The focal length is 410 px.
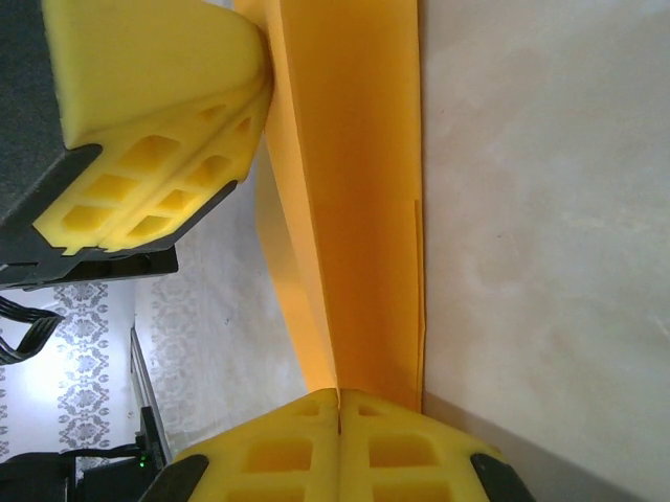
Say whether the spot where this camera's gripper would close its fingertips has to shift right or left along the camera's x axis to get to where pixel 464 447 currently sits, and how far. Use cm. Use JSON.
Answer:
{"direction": "right", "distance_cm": 2.0}

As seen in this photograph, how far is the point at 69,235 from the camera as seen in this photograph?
0.297 ft

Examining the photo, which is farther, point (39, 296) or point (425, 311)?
point (39, 296)

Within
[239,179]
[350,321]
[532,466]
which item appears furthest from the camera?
[239,179]

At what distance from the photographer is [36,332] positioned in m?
0.15

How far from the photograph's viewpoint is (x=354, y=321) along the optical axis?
0.293 ft

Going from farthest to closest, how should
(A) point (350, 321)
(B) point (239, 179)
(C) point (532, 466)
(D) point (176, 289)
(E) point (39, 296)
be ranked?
(E) point (39, 296) > (D) point (176, 289) > (B) point (239, 179) > (A) point (350, 321) > (C) point (532, 466)

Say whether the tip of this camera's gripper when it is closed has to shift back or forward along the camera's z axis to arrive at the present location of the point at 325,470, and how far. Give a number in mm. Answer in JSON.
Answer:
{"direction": "back", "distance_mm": 34}

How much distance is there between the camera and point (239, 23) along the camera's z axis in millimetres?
82

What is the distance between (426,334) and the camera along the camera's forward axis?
0.09 metres

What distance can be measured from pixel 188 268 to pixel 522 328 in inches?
10.25

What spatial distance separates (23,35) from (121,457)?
44.1 centimetres

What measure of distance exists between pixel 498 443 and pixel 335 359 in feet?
0.12

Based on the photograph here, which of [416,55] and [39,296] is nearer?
[416,55]

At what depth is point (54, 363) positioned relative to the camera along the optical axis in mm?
619

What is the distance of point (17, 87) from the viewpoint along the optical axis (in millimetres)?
73

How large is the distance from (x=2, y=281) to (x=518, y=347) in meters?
0.11

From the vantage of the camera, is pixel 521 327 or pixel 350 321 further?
pixel 350 321

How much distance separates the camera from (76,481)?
372mm

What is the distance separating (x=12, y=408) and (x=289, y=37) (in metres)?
0.75

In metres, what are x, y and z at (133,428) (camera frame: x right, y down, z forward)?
(-0.347, 0.297, 0.701)

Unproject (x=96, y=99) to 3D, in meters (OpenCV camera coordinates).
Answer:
(-0.041, -0.027, 0.070)

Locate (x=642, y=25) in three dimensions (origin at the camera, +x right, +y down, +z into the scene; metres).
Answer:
(0.039, -0.030, 0.052)

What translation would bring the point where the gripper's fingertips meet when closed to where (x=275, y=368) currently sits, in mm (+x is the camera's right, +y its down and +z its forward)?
(-23, 8, 64)

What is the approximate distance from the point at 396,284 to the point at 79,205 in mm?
70

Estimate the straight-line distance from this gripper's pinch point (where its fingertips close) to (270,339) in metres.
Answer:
0.07

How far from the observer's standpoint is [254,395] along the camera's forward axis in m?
0.18
